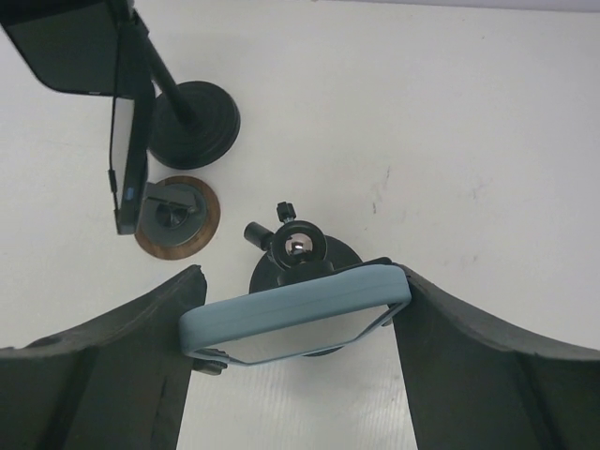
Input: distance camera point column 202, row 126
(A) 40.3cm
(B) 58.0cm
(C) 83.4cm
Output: (A) 40.3cm
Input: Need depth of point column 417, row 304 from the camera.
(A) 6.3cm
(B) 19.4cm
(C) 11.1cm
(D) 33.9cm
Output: (C) 11.1cm
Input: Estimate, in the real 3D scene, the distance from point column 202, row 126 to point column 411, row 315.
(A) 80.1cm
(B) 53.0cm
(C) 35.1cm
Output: (C) 35.1cm
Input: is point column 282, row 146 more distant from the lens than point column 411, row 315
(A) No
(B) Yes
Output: (B) Yes
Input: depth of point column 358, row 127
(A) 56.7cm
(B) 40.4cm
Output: (B) 40.4cm
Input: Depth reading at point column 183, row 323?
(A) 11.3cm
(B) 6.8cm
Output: (A) 11.3cm
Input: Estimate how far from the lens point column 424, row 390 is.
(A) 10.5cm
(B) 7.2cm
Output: (A) 10.5cm
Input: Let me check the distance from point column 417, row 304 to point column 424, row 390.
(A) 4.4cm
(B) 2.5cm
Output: (B) 2.5cm
